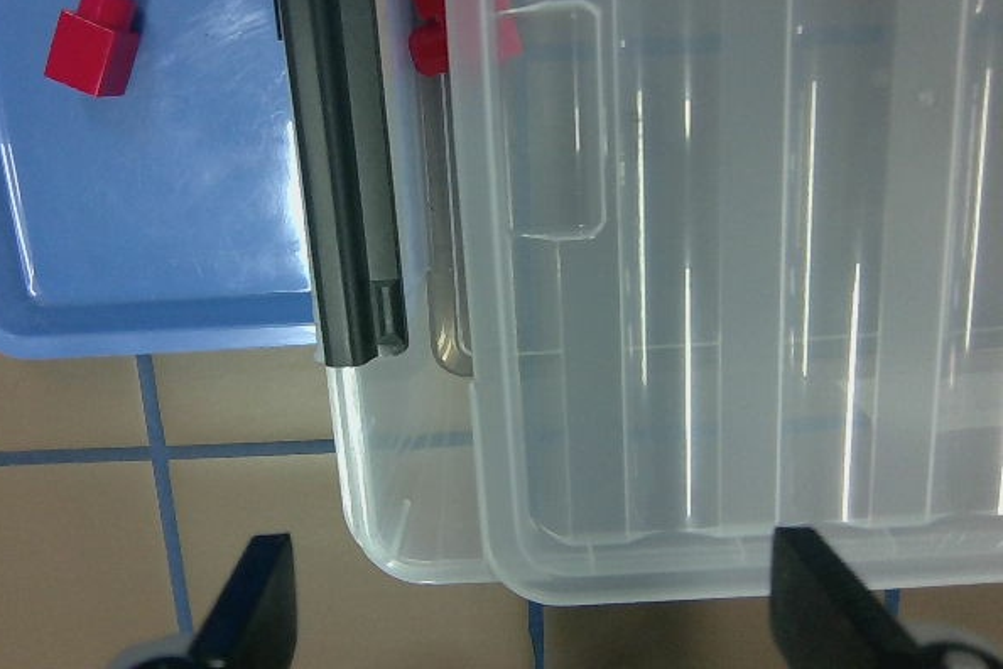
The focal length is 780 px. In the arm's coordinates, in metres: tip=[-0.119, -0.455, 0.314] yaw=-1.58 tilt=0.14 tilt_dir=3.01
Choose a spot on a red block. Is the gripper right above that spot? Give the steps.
Red block: at (93, 48)
Where the gripper would land: (496, 235)
Error right in the image ≈ -0.214 m
Error up in the image ≈ 0.109 m
Image right, in the arm's axes = (cos(yaw), sin(yaw)) = (cos(-1.58), sin(-1.58)) = (-0.009, -1.000)
Image up, in the arm's axes = (-sin(yaw), cos(yaw)) = (1.000, -0.009)
Move = error right · image right + error up · image up = -0.214 · (-0.009, -1.000) + 0.109 · (1.000, -0.009) = (0.111, 0.213) m
New position = tip + move = (-0.119, -0.455) + (0.111, 0.213) = (-0.008, -0.242) m
Distance to move = √(0.111² + 0.213²) = 0.240 m
Lined up (within 0.02 m)? 0.240 ≥ 0.02, so no
